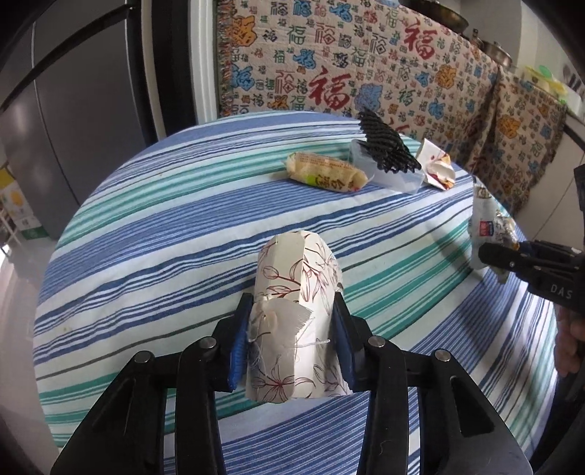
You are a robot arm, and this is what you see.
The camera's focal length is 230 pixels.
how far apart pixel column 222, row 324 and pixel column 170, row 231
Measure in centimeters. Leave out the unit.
12.2
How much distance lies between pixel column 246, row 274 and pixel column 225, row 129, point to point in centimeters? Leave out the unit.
27.1
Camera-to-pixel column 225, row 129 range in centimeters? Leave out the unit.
32.0
